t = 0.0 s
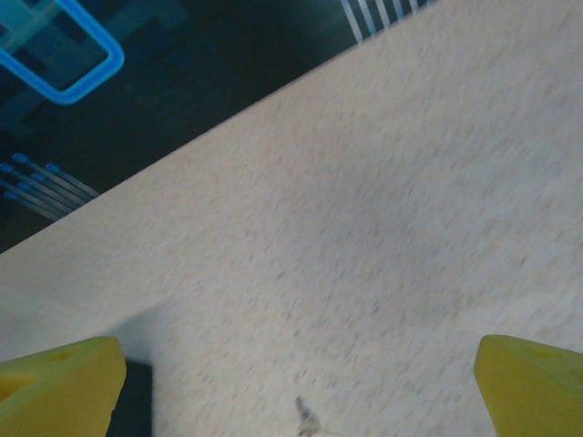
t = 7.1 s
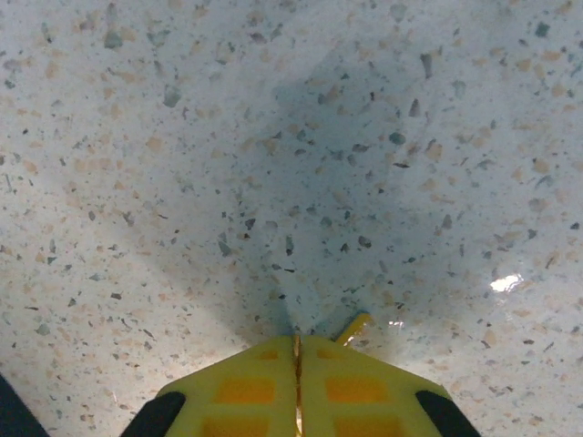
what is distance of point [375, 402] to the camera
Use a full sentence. The camera sees point [375, 402] at a depth of 6.1 cm.
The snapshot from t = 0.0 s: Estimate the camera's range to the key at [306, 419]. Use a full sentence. The key at [306, 419] sits 27.6 cm from the camera.
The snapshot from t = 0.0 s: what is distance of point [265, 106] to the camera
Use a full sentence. From the look of it, point [265, 106] is 50.4 cm from the camera.
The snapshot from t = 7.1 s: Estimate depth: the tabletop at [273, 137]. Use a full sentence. From the look of it, the tabletop at [273, 137] is 8.0 cm from the camera.
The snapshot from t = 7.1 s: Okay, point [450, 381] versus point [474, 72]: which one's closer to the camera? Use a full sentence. Of point [474, 72] and point [450, 381], the one nearer the lens is point [474, 72].
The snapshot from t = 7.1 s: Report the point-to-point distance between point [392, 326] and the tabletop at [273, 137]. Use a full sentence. The segment joining point [392, 326] and the tabletop at [273, 137] has a length of 5.5 cm.
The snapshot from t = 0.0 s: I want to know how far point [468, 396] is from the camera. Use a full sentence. In camera coordinates, point [468, 396] has a depth of 23.3 cm.
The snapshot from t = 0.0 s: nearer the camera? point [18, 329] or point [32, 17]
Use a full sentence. Weighing point [18, 329] against point [32, 17] for camera distance, the nearer is point [32, 17].
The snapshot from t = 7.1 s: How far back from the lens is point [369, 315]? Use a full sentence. The distance between the lens and point [369, 315] is 9.0 cm.
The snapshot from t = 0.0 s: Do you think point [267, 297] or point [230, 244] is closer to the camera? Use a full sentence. When point [267, 297] and point [230, 244] are compared by distance to the camera, the closer is point [267, 297].
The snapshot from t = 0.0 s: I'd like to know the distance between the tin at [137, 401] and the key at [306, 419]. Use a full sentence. The segment joining the tin at [137, 401] and the key at [306, 419] has a length of 18.9 cm.
